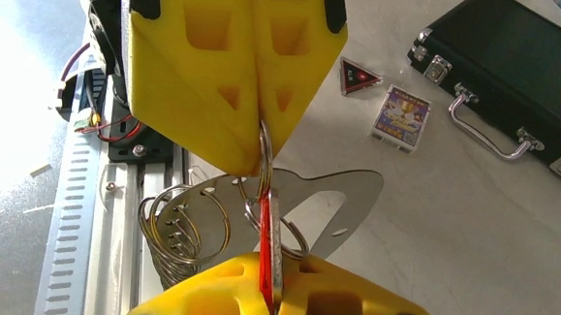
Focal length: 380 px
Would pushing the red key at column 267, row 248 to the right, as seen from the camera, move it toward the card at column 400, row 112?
yes
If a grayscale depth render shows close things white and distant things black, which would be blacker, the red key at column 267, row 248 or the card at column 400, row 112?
the card
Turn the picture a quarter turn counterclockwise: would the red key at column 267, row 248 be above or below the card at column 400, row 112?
below
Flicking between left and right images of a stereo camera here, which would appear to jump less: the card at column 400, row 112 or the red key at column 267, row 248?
the card
